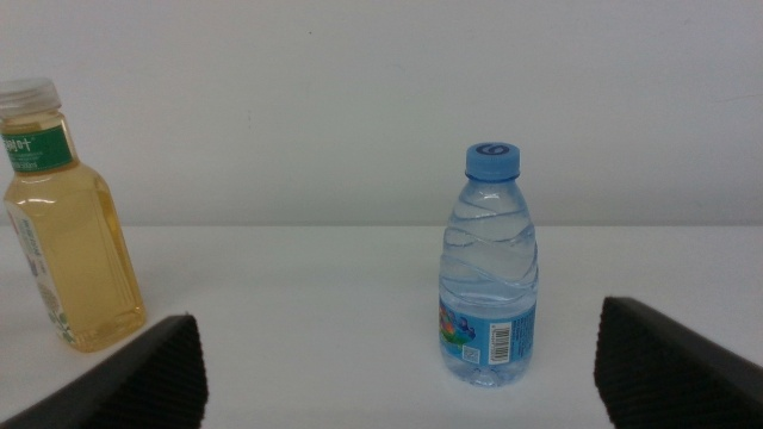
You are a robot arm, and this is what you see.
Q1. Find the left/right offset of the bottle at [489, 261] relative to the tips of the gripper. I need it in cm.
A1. Looks like 6.0 cm to the right.

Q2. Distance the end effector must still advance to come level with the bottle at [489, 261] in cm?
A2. 20.3 cm forward.

